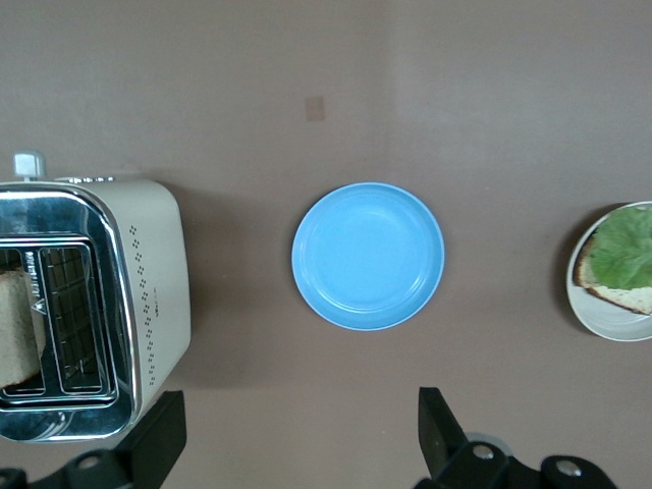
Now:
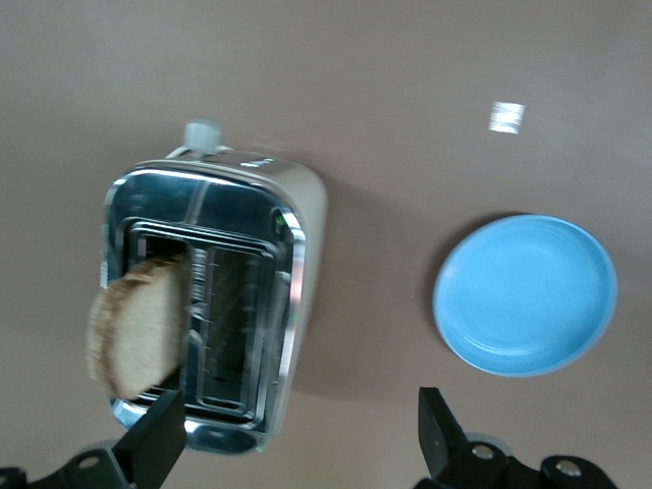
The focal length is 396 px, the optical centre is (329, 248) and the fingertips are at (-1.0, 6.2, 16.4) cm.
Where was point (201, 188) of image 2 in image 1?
[14, 201]
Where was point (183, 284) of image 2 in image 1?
[26, 288]
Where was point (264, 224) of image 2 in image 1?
[75, 220]
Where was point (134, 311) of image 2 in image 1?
out of view
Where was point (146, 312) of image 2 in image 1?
out of view
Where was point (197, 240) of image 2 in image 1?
[25, 246]
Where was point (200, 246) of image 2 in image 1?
[29, 249]
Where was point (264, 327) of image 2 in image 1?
[103, 310]
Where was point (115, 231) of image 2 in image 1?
out of view
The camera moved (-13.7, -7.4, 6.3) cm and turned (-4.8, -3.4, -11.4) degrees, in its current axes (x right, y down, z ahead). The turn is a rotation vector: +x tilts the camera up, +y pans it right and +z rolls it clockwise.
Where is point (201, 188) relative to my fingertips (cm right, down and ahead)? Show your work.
Same point in image 1: (14, 201)
Lens distortion: small
Without the rotation = (14, 201) rotated by (4.8, 3.4, 11.4) degrees = (63, 112)
Disparity in x = 63 − 201 = -138 px
Pixels from centre = 63 − 329 = -266 px
Depth = (focal length × move right − pixels from centre × move ahead) / disparity = (396 × (-13.7) − (-266) × 6.3) / (-138) = (-5425.2 − (-1675.8)) / (-138) = -3749.4 / (-138) = 27.2 cm
Right of the camera = (x − centre x) × depth / focal length = (201 − 329) × 27.2 / 396 = -8.8 cm
Down from the camera = (y − centre y) × depth / focal length = (188 − 248) × 27.2 / 396 = -4.1 cm
Offset = (right, down, depth) − fingertips = (-8.8, -4.1, 27.2) − (-1.0, 6.2, 16.4) = (-7.8, -10.3, 10.8) cm
Between the fingers? no
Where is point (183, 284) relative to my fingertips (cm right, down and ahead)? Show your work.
Same point in image 1: (26, 288)
Lens distortion: small
Without the rotation = (26, 288) rotated by (4.8, 3.4, 11.4) degrees = (63, 198)
Disparity in x = 63 − 183 = -120 px
Pixels from centre = 63 − 329 = -266 px
Depth = (focal length × move right − pixels from centre × move ahead) / disparity = (396 × (-13.7) − (-266) × 6.3) / (-120) = (-5425.2 − (-1675.8)) / (-120) = -3749.4 / (-120) = 31.2 cm
Right of the camera = (x − centre x) × depth / focal length = (183 − 329) × 31.2 / 396 = -11.5 cm
Down from the camera = (y − centre y) × depth / focal length = (284 − 248) × 31.2 / 396 = 2.8 cm
Offset = (right, down, depth) − fingertips = (-11.5, 2.8, 31.2) − (-1.0, 6.2, 16.4) = (-10.5, -3.4, 14.8) cm
Between the fingers? no
